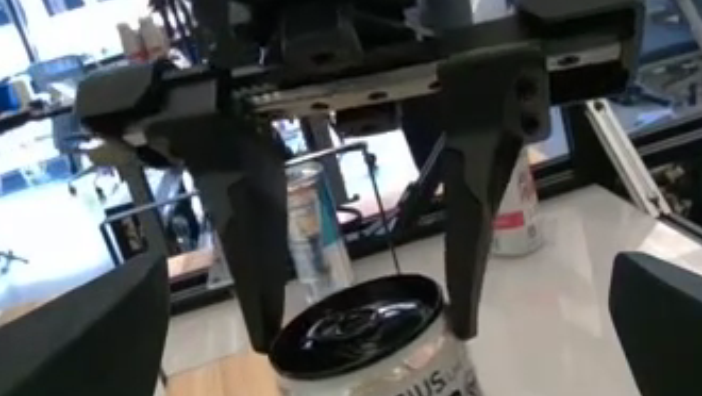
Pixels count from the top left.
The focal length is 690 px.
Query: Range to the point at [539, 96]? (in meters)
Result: Maybe 0.197 meters.
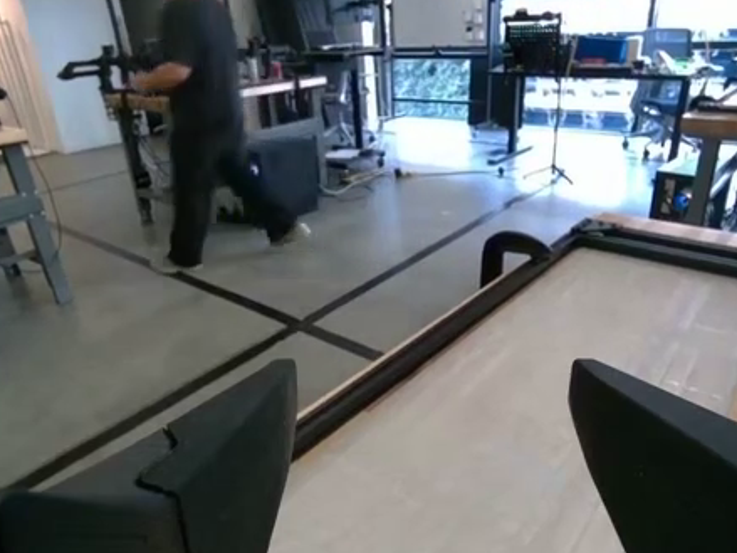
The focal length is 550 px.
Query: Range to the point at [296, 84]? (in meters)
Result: Maybe 3.163 meters.
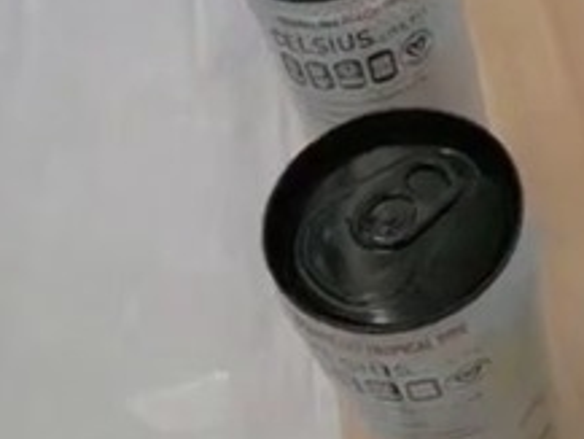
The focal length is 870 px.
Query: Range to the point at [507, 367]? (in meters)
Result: Maybe 0.190 meters.
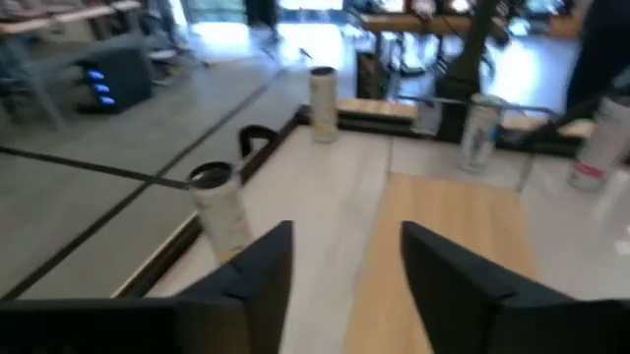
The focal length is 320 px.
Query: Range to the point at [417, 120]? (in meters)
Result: Maybe 0.709 meters.
